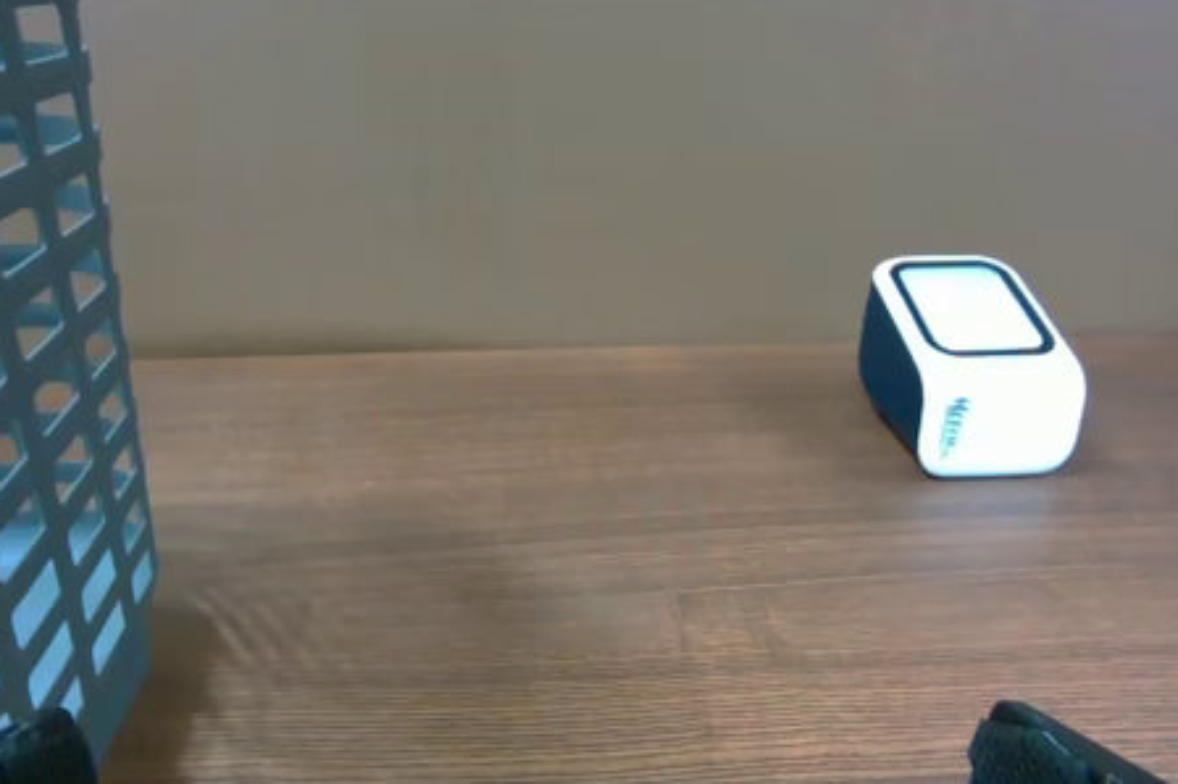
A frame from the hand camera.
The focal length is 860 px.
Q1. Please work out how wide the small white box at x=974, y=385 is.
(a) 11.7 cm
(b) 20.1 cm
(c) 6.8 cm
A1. a

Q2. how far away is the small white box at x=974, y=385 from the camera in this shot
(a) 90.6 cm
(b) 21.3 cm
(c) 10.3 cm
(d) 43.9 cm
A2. d

